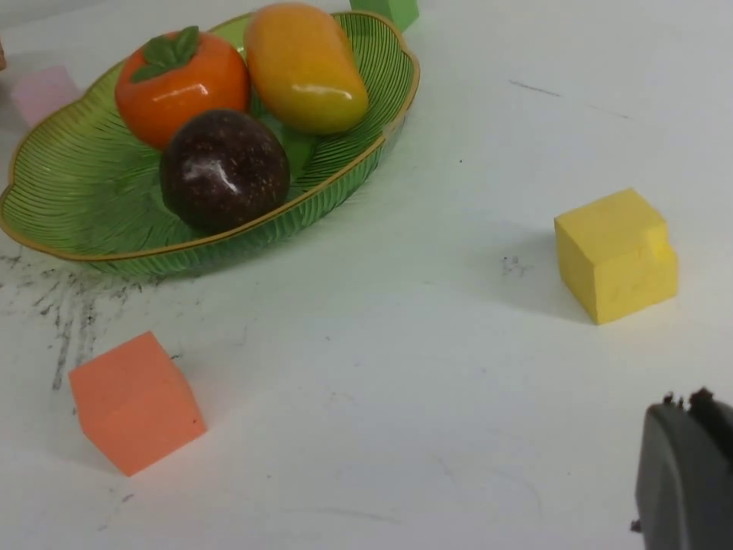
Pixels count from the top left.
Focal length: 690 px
Input: Now determine: point column 637, row 431 or point column 74, row 112, which is farther from the camera?
Output: point column 74, row 112
Input: Now determine: point column 49, row 364 or point column 324, row 417, which is farther from the camera?
Output: point column 49, row 364
Input: Now determine: point column 498, row 503 or point column 499, row 77, which is farther from the camera?
Output: point column 499, row 77
Input: Depth reading at point column 43, row 27?
Output: 735 mm
Input: How far apart are point column 499, row 77 and point column 49, row 364 in real space, point to point?
Output: 302 mm
